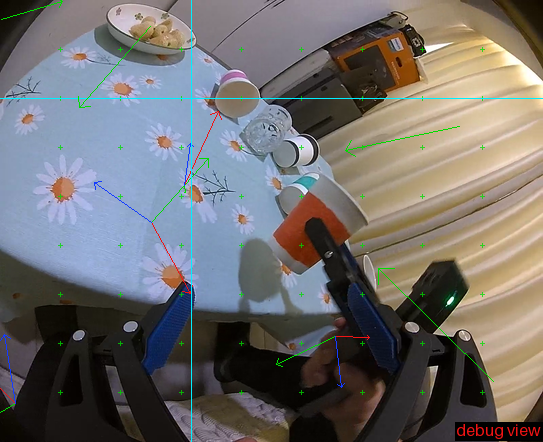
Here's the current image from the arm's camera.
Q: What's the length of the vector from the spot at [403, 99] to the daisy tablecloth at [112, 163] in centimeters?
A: around 149.4 centimetres
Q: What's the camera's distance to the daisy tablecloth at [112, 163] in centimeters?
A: around 15.3 centimetres
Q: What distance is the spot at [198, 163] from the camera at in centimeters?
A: around 24.6 centimetres
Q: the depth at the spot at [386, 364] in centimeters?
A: around 6.3 centimetres
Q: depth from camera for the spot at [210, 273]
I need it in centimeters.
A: around 21.1 centimetres
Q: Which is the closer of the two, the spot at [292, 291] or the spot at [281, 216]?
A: the spot at [292, 291]
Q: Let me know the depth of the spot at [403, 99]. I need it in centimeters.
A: around 96.4 centimetres
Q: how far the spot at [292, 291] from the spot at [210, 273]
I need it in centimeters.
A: around 14.7 centimetres
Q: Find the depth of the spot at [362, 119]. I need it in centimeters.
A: around 113.0 centimetres
